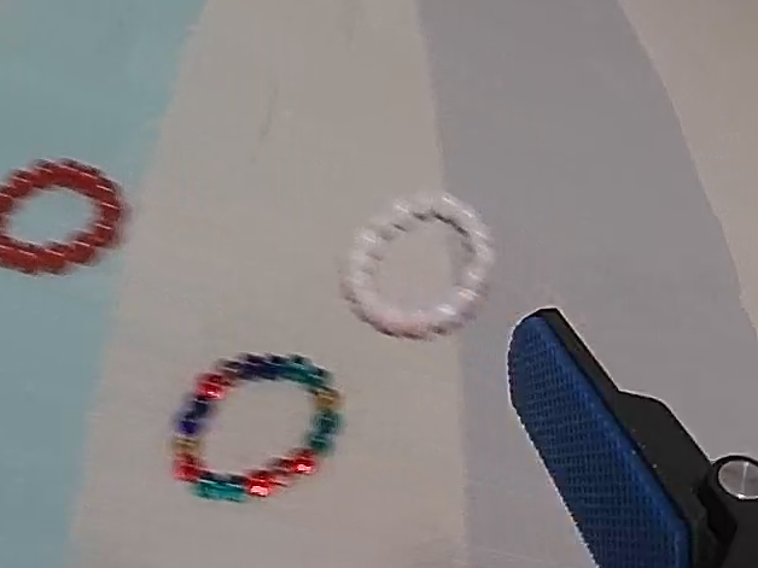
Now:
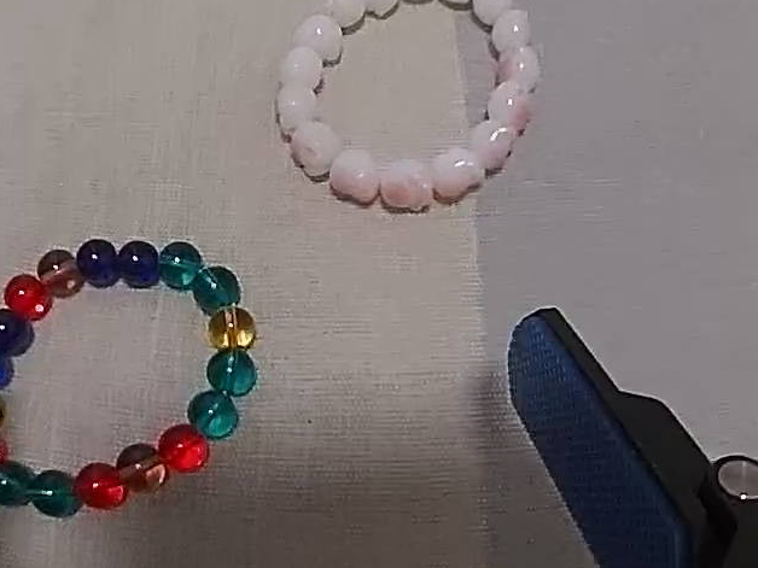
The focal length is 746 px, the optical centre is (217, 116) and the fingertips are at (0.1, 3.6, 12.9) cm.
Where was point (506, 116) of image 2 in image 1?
[474, 285]
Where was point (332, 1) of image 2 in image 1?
[375, 220]
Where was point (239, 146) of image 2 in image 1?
[324, 303]
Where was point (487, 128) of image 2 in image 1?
[463, 292]
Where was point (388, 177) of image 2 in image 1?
[408, 320]
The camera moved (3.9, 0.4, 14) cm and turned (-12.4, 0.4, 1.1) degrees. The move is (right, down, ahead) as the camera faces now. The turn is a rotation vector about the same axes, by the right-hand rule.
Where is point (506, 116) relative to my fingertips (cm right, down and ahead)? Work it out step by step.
In image 1: (474, 285)
Lens distortion: too large to triangulate
Depth ≈ 16.9 cm
Right of the camera ≈ 6.9 cm
Down from the camera ≈ 0.0 cm
From the fingertips = (right, down, depth) − fingertips = (6.9, 0.0, 16.9) − (0.1, 3.6, 12.9) = (6.8, -3.6, 4.0) cm
Between the fingers? no
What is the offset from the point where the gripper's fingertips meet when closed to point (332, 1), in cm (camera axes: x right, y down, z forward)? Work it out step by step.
In image 1: (375, 220)
Lens distortion: too large to triangulate
Depth ≈ 19.6 cm
Right of the camera = (x − centre x) × depth / focal length = (332 − 217) × 19.6 / 746 = 3.0 cm
Down from the camera = (y − centre y) × depth / focal length = (1 − 116) × 19.6 / 746 = -3.0 cm
From the fingertips = (right, down, depth) − fingertips = (3.0, -3.0, 19.6) − (0.1, 3.6, 12.9) = (2.9, -6.6, 6.7) cm
Between the fingers? no
